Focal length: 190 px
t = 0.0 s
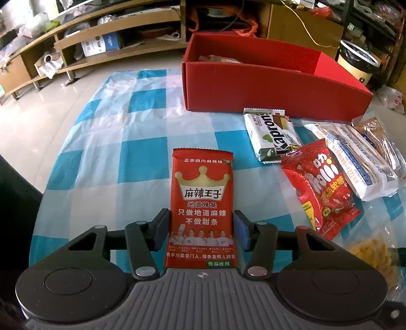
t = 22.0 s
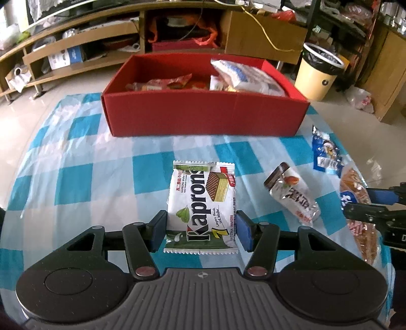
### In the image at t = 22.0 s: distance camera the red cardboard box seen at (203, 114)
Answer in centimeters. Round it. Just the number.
24

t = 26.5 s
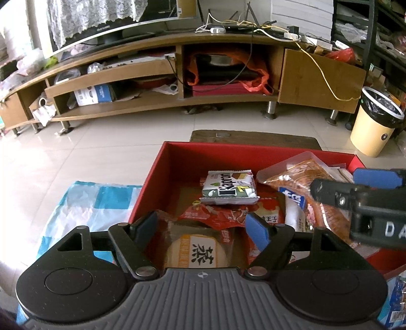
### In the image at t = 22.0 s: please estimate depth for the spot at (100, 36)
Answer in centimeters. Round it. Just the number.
60

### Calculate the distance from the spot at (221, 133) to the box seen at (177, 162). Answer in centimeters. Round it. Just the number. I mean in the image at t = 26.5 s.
16

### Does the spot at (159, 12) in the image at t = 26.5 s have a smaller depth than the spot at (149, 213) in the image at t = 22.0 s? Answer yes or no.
No.

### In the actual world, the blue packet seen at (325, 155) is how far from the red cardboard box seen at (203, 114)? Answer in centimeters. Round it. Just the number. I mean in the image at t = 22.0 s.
20

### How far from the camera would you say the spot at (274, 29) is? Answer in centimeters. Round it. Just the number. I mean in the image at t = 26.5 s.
61

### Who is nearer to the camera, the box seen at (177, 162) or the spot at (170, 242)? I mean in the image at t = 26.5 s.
spot at (170, 242)

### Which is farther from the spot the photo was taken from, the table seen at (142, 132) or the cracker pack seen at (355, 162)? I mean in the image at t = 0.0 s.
table

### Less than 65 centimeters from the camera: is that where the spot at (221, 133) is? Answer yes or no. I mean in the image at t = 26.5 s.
Yes.

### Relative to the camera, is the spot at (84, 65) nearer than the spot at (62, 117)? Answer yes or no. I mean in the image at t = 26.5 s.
Yes.

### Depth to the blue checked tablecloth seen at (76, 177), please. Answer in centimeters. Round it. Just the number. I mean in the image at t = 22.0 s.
20

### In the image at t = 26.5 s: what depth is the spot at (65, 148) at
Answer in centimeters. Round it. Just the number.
78

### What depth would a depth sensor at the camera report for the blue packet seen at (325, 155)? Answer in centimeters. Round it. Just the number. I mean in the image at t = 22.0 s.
26

